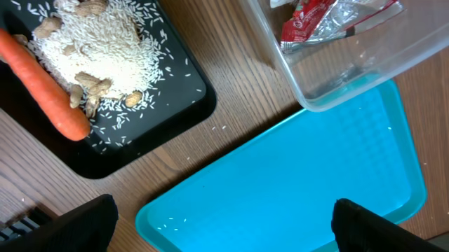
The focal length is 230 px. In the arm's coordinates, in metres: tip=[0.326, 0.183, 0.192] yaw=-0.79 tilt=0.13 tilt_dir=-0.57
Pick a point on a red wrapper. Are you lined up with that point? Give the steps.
Red wrapper: at (302, 20)
Spot straight below the gripper: (203, 87)
Error right in the image ≈ 0.093 m
Error up in the image ≈ 0.074 m
Image right, in the arm's axes = (cos(yaw), sin(yaw)) = (cos(-0.79), sin(-0.79)) = (0.704, -0.710)
Image up, in the arm's axes = (-sin(yaw), cos(yaw)) = (0.710, 0.704)
Move = error right · image right + error up · image up = 0.093 · (0.704, -0.710) + 0.074 · (0.710, 0.704) = (0.118, -0.014) m
Goal = tip + move = (0.326, 0.183) + (0.118, -0.014) = (0.444, 0.169) m
Length of the move = √(0.118² + (-0.014)²) = 0.119 m
Lined up (within 0.02 m)? 0.119 ≥ 0.02, so no
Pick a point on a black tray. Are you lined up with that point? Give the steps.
Black tray: at (175, 111)
Spot straight below the gripper: (203, 87)
Error right in the image ≈ -0.035 m
Error up in the image ≈ -0.030 m
Image right, in the arm's axes = (cos(yaw), sin(yaw)) = (cos(-0.79), sin(-0.79)) = (0.704, -0.710)
Image up, in the arm's axes = (-sin(yaw), cos(yaw)) = (0.710, 0.704)
Move = error right · image right + error up · image up = -0.035 · (0.704, -0.710) + (-0.030) · (0.710, 0.704) = (-0.046, 0.004) m
Goal = tip + move = (0.326, 0.183) + (-0.046, 0.004) = (0.280, 0.187) m
Length of the move = √((-0.046)² + 0.004²) = 0.046 m
Lined up (within 0.02 m)? 0.046 ≥ 0.02, so no
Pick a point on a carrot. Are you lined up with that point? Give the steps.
Carrot: at (42, 91)
Spot straight below the gripper: (203, 87)
Error right in the image ≈ -0.165 m
Error up in the image ≈ 0.007 m
Image right, in the arm's axes = (cos(yaw), sin(yaw)) = (cos(-0.79), sin(-0.79)) = (0.704, -0.710)
Image up, in the arm's axes = (-sin(yaw), cos(yaw)) = (0.710, 0.704)
Move = error right · image right + error up · image up = -0.165 · (0.704, -0.710) + 0.007 · (0.710, 0.704) = (-0.111, 0.122) m
Goal = tip + move = (0.326, 0.183) + (-0.111, 0.122) = (0.215, 0.305) m
Length of the move = √((-0.111)² + 0.122²) = 0.165 m
Lined up (within 0.02 m)? 0.165 ≥ 0.02, so no
